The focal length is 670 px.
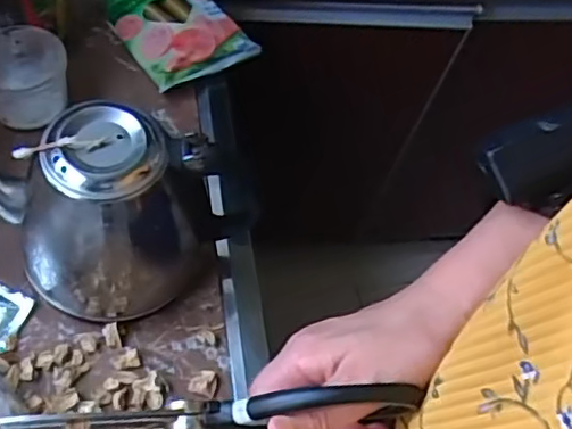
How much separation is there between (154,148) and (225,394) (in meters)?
0.190

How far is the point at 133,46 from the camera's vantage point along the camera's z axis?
65.0cm

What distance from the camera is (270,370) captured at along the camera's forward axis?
0.364 metres

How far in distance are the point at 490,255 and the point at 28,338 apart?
339 mm

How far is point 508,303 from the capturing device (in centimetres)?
28.6

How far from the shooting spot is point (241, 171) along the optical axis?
475 millimetres

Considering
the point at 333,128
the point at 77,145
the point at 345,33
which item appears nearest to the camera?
the point at 77,145

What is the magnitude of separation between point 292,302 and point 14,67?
3.085 ft

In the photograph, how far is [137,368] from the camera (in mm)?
495

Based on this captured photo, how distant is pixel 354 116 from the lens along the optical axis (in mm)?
1016

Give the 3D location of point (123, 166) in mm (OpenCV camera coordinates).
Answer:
(-107, -31, 423)

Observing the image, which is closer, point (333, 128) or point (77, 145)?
point (77, 145)

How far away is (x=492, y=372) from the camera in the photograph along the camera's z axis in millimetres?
294

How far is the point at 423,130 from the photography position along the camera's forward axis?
3.514 ft

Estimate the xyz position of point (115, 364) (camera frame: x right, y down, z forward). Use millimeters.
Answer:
(-129, 113, 491)

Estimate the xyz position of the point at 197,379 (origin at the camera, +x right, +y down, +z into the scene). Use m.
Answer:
(-0.068, 0.124, 0.500)

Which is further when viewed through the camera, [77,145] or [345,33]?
[345,33]

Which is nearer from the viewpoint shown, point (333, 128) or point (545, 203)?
point (545, 203)

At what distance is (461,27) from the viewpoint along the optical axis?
36.06 inches

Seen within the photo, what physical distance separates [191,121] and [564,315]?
1.447 feet

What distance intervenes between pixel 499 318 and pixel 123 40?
0.498 meters

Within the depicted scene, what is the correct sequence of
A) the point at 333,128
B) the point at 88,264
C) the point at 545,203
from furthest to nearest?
the point at 333,128 → the point at 88,264 → the point at 545,203

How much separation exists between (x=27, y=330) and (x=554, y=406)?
0.376m
